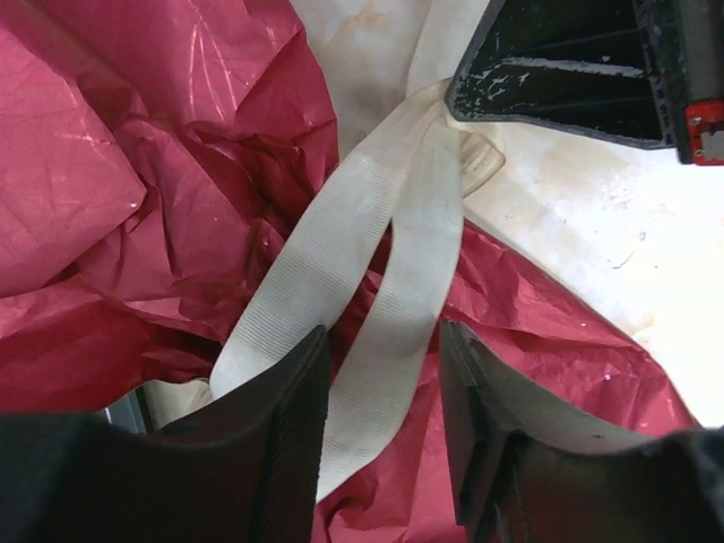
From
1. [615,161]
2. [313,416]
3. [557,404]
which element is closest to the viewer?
[557,404]

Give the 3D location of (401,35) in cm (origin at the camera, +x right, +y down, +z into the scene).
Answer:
(1.7, -10.1, 20.9)

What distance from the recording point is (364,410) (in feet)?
0.48

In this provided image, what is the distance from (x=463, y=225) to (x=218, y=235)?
3.26 inches

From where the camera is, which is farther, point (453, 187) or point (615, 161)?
point (615, 161)

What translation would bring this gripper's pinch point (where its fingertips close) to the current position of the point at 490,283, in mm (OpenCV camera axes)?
(36, -15, 20)

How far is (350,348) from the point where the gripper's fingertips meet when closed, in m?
0.01

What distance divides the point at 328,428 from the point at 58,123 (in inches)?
4.11

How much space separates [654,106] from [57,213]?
0.15 meters

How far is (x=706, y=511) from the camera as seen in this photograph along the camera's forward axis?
0.03 meters

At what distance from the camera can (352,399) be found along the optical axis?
147mm

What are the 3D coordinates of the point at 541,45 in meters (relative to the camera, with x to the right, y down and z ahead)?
(0.050, -0.063, 0.133)

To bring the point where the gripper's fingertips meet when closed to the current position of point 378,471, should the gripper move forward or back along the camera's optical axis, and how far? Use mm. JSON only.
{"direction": "forward", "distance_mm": 27}

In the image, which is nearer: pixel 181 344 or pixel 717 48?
pixel 717 48

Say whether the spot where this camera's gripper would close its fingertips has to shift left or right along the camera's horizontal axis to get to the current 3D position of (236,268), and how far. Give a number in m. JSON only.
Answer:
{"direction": "left", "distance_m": 0.043}

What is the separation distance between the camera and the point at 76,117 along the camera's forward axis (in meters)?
0.12

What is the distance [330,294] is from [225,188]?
0.139 feet

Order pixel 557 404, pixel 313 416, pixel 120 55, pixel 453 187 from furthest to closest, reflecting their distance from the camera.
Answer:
pixel 453 187, pixel 120 55, pixel 313 416, pixel 557 404

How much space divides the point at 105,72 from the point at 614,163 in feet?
0.65

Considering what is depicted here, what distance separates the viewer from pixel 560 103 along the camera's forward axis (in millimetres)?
144

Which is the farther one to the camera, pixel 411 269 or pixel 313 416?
pixel 411 269

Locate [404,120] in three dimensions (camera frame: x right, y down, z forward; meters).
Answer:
(0.015, -0.053, 0.171)

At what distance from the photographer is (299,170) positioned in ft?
0.55

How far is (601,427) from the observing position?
0.07 meters

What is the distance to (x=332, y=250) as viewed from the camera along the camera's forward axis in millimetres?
150

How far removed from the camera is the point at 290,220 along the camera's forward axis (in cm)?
17.2

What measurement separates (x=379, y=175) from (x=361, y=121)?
0.07m
